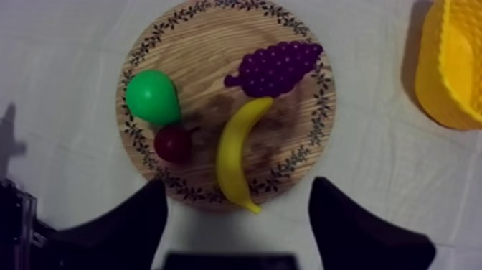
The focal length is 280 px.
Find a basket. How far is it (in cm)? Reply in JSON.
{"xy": [439, 70], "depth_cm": 27.2}
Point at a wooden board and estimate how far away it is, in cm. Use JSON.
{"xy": [193, 45], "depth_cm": 37.8}
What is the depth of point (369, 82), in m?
0.377
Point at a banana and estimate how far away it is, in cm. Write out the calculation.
Pixel: (229, 171)
Edges: (235, 203), (247, 102)
Apparent size = √((247 − 235)² + (203 − 102)²) = 102 px
Real size ≈ 12.4 cm
Depth = focal length × real size / apparent size = 280 × 12.4 / 102 = 34.0 cm
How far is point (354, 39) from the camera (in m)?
0.382
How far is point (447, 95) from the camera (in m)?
0.277
